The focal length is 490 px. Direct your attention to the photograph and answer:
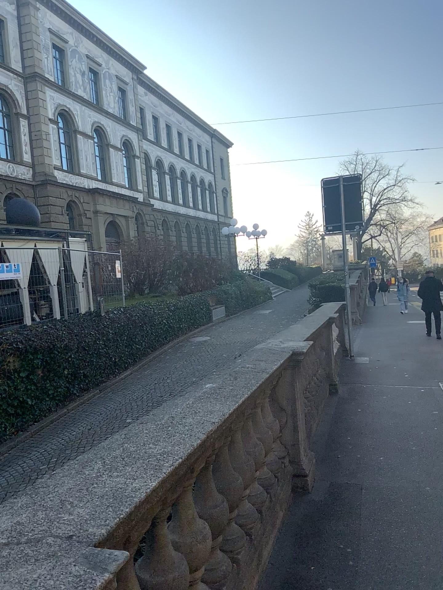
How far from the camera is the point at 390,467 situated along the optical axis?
397cm

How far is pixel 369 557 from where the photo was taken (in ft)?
8.99

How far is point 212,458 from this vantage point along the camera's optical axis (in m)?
2.24

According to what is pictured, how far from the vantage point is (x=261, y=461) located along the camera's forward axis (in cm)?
294

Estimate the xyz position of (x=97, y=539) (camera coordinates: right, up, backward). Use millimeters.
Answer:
(-254, -515, -1006)

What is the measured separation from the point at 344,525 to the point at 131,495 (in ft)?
7.71

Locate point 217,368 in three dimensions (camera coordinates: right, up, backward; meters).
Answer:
(-0.02, -0.47, -2.85)

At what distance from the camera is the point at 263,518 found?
285 cm

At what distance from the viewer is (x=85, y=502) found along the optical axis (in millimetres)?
1151

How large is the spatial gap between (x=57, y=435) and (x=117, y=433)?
0.22 m

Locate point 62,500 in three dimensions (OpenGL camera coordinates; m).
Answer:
(-0.38, -0.50, -1.16)

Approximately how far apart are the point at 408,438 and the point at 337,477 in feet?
3.85

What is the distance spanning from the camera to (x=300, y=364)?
12.5 feet

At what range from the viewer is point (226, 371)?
274 centimetres

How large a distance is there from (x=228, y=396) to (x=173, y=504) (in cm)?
52

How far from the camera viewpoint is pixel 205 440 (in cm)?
165
